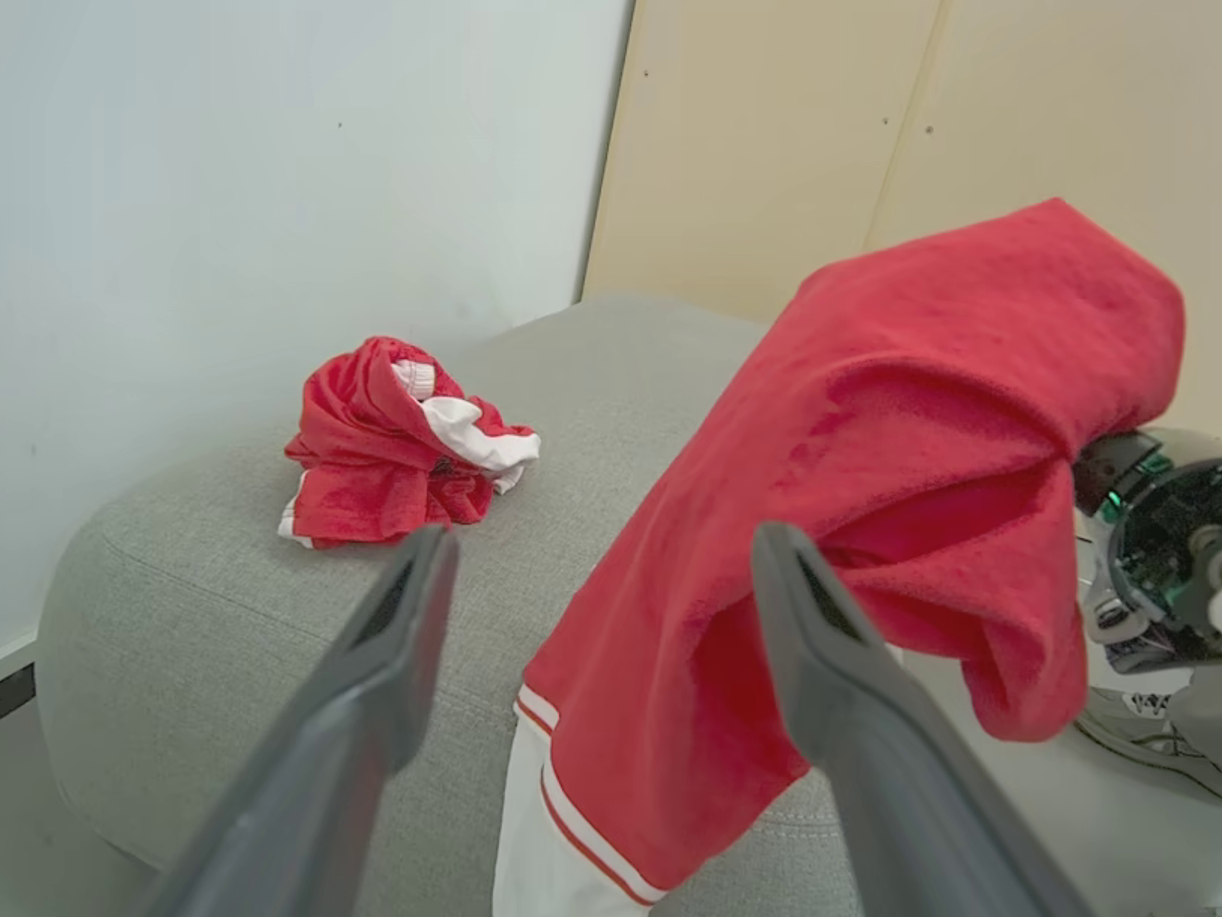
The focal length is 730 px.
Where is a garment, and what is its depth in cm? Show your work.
Position in the image: (408, 450)
Edge pixels: (330, 544), (451, 378)
Apparent size = sqrt((451 - 330)^2 + (544 - 378)^2) = 205 px
Actual size ≈ 12.4 cm
Depth = focal length * actual size / apparent size = 730 * 12.4 / 205 = 44.2 cm
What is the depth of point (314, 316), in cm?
93.8
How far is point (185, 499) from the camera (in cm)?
47.8
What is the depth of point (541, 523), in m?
0.496
